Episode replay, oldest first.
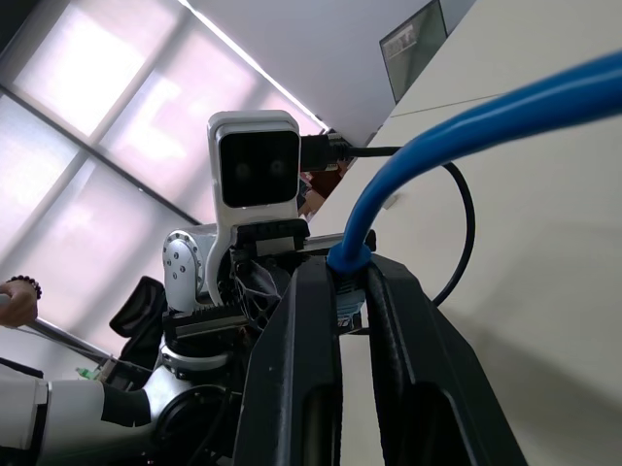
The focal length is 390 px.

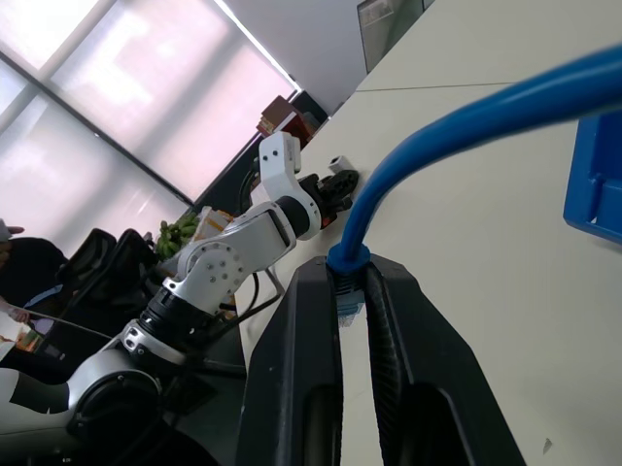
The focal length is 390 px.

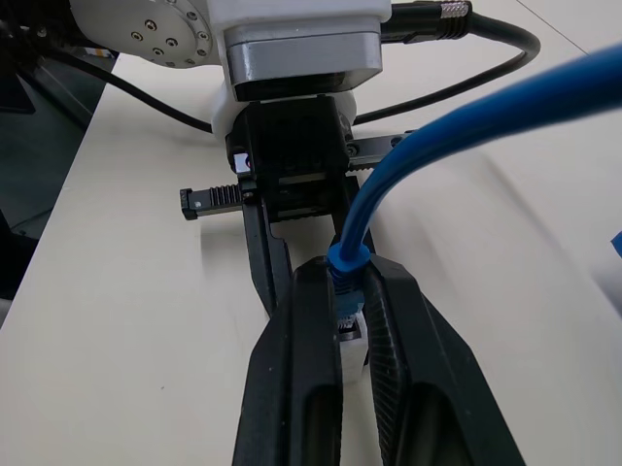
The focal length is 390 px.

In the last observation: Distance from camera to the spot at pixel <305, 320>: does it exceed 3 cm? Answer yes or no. Yes.
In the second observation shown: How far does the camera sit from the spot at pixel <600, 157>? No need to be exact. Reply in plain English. Seen from the camera, the spot at pixel <600, 157> lies at a depth of 18 cm.
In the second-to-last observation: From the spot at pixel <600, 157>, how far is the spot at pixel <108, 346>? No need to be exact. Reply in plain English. The 3D distance between the spot at pixel <600, 157> and the spot at pixel <108, 346> comes to 39 cm.
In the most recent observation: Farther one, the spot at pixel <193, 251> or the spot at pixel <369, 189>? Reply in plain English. Checking the spot at pixel <193, 251> against the spot at pixel <369, 189>, the farther from the camera turns out to be the spot at pixel <193, 251>.
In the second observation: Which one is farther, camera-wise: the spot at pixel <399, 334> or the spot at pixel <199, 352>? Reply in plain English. Seen from the camera, of the spot at pixel <399, 334> and the spot at pixel <199, 352> the further one is the spot at pixel <199, 352>.
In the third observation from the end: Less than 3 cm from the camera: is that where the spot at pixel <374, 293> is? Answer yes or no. No.
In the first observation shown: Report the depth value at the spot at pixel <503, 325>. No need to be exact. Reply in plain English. The spot at pixel <503, 325> lies at roughly 26 cm from the camera.
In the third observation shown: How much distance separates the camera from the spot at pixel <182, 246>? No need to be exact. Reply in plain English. The camera is separated from the spot at pixel <182, 246> by 20 cm.
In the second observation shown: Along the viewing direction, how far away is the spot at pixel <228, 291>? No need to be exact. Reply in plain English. Relative to the camera, the spot at pixel <228, 291> sits at a depth of 36 cm.
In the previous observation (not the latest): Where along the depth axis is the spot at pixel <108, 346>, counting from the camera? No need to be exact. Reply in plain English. The image puts the spot at pixel <108, 346> at a depth of 35 cm.
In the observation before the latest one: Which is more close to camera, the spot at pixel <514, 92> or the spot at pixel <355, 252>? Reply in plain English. When the spot at pixel <514, 92> and the spot at pixel <355, 252> are compared by distance to the camera, the closer is the spot at pixel <514, 92>.
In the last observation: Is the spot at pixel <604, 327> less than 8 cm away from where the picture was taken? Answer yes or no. No.
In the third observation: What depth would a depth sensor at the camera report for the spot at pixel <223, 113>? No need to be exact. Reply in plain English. By my estimate, the spot at pixel <223, 113> is 15 cm from the camera.
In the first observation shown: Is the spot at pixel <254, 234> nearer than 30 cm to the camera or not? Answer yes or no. Yes.
